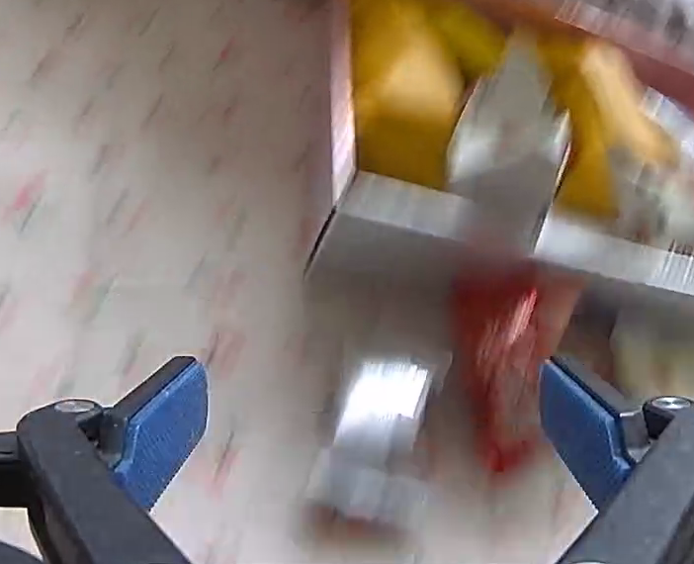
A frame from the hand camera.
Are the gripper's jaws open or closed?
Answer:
Open
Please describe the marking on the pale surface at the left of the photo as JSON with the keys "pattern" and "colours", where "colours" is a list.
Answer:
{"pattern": "scattered flecks", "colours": ["red", "grey"]}
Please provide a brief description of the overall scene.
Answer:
Two gripper jaws with blue pads are held apart above a pale, flecked surface. Ahead of them are a blurred, shiny silver item and a red item, with an open container at the upper right holding yellow and silvery items. Much of the view is smeared by motion blur.
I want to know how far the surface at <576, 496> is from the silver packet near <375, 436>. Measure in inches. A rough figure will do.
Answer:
around 3 in
